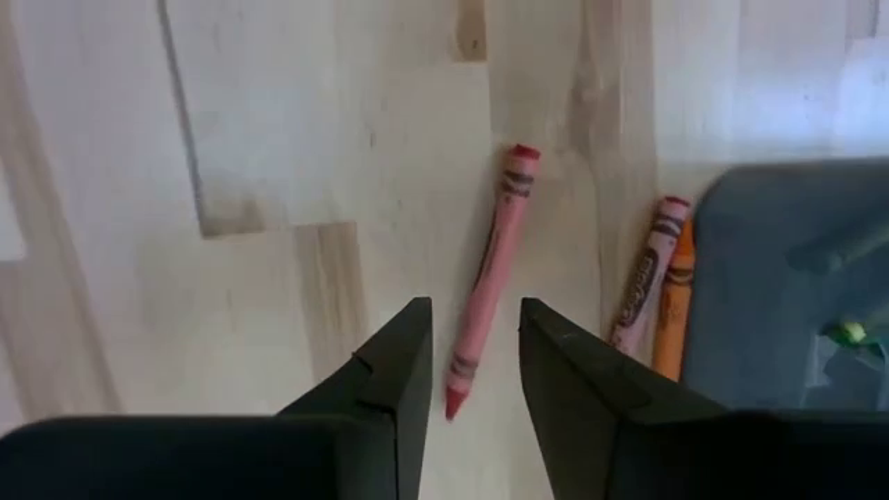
Q: Sideways, where's the orange crayon at x=681, y=271 compared to the fingertips? In cm, please. No need to be exact. Just the number. Use signs: + is right.
A: 7
Q: Please find the distance between the red crayon at x=517, y=181 and the gripper's fingertips. In cm, please. No need to be exact. Just the number.
A: 5
Q: If the gripper moves 11 cm in the direction it points, is it still short of the orange crayon at x=681, y=271, or not? Reply YES or NO.
A: NO
